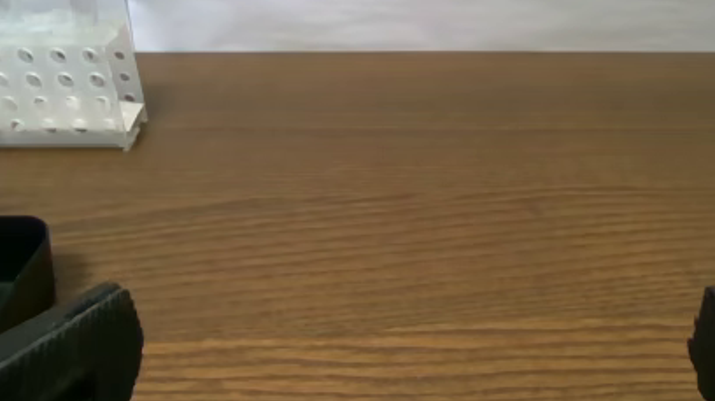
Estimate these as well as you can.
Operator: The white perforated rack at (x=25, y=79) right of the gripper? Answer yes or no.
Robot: no
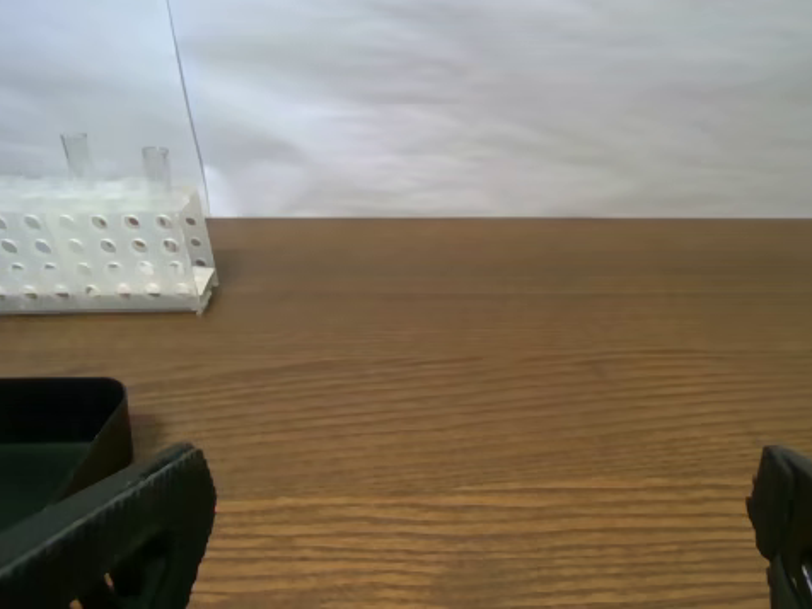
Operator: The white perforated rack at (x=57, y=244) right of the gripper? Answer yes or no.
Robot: no
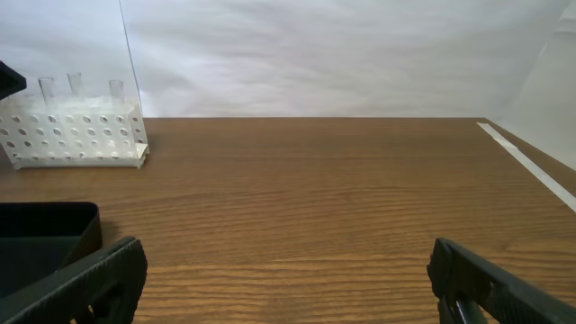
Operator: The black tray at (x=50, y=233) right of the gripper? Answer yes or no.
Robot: no
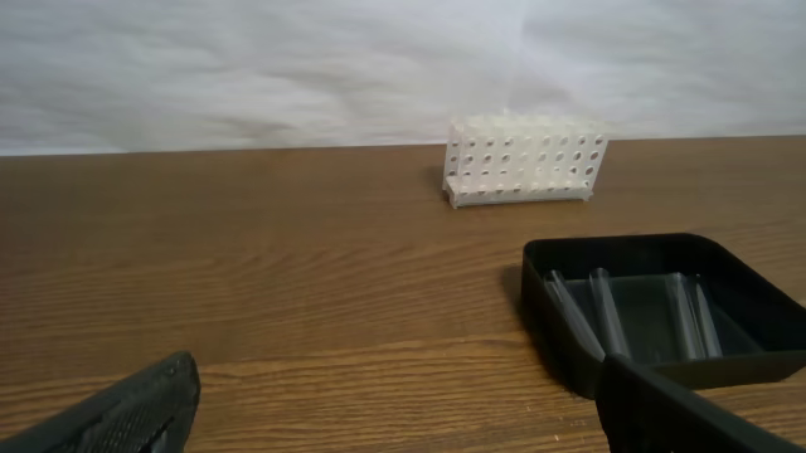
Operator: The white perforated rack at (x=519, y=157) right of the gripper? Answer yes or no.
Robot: yes
